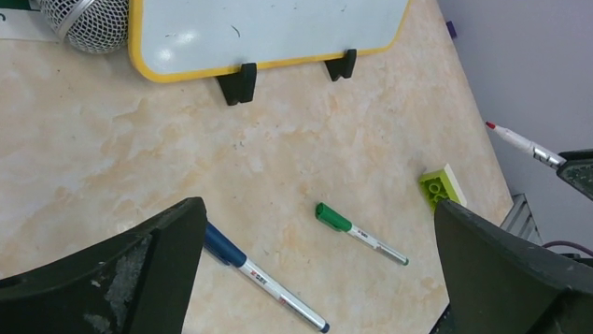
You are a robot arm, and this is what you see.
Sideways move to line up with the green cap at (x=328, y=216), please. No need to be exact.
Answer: right 1 centimetre
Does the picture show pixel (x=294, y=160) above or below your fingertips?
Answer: above
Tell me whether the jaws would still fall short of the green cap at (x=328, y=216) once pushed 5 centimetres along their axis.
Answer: yes
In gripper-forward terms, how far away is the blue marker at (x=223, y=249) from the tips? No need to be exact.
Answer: 5 centimetres
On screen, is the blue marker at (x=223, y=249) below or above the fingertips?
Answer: below
